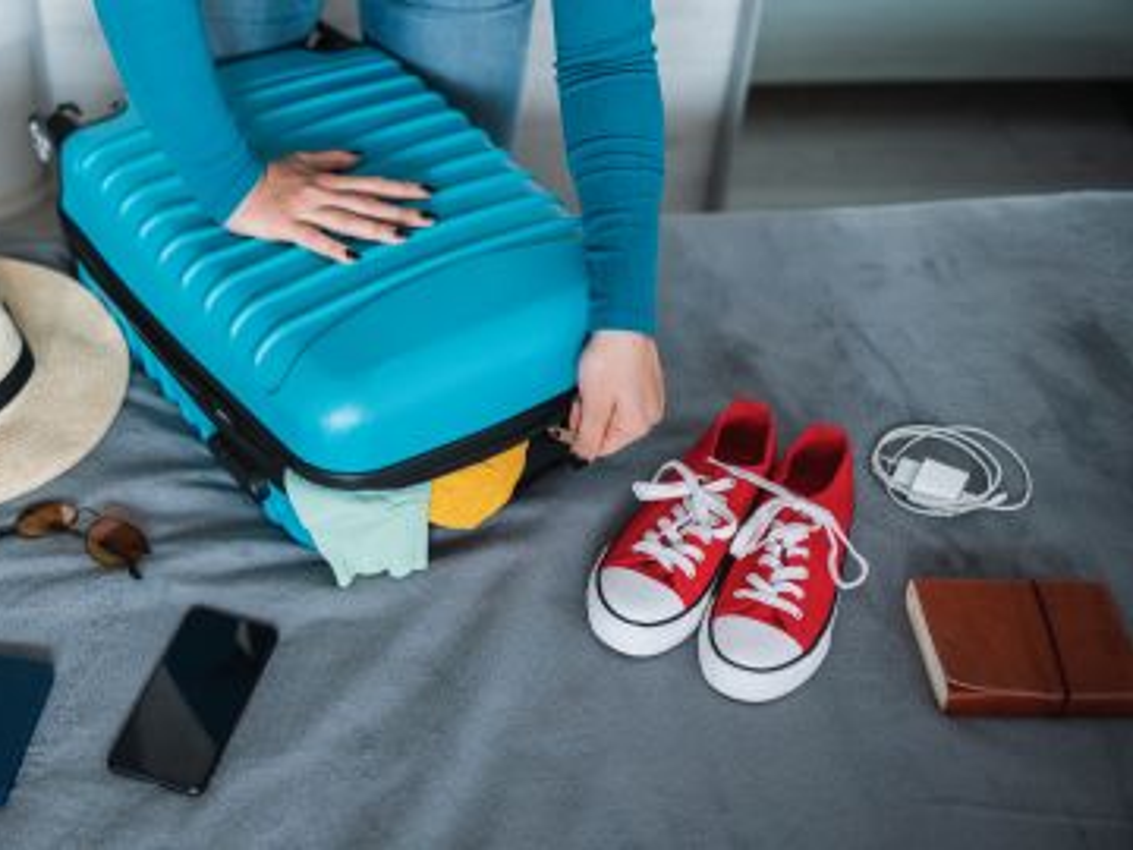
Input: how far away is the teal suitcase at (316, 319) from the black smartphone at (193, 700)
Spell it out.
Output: One foot
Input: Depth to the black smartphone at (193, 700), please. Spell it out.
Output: Four feet
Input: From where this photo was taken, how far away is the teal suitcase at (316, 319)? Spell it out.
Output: Four feet
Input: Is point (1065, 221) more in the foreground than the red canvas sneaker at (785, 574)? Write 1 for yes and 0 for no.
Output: 0
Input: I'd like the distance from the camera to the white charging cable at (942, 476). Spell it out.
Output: Five feet
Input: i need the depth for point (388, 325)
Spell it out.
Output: Four feet
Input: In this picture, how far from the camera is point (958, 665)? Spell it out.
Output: Four feet
